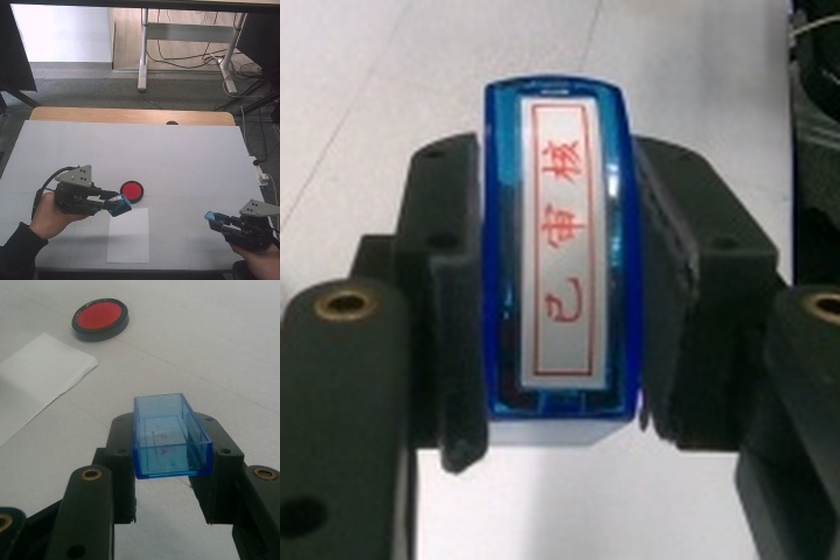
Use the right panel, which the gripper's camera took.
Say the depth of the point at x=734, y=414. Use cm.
Roughly 9.2 cm from the viewpoint.
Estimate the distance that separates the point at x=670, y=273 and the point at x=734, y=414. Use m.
Approximately 0.019 m.
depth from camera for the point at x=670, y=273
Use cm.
I'd estimate 9.2 cm.
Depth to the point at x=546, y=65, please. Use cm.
Looks like 35.3 cm.
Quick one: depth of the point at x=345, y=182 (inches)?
That's 11.2 in.
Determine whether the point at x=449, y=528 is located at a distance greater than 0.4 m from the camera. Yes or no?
no
